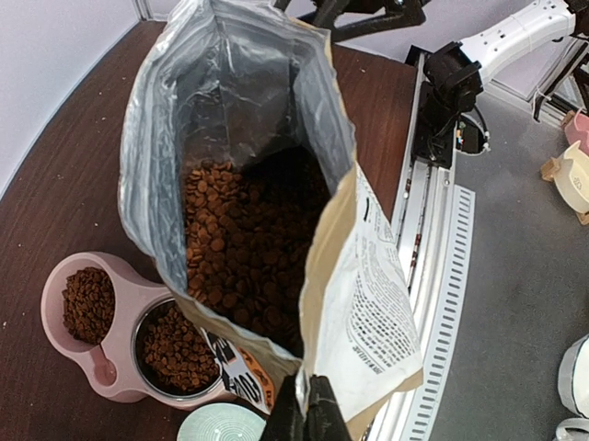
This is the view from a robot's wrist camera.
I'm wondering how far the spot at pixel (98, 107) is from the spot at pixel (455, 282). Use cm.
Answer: 69.9 centimeters
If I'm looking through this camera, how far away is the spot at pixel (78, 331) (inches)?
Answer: 12.4 inches
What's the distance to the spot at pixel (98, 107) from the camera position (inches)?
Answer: 19.3 inches
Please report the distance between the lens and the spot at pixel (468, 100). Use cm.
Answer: 37.4 centimeters
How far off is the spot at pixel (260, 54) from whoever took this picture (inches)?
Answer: 5.7 inches
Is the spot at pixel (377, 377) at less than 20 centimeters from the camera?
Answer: Yes
